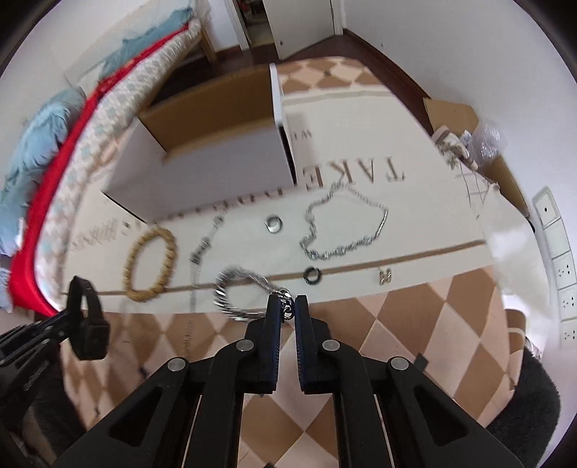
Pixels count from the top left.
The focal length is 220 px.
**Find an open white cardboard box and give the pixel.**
(202,169)

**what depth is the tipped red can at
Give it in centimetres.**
Not found.

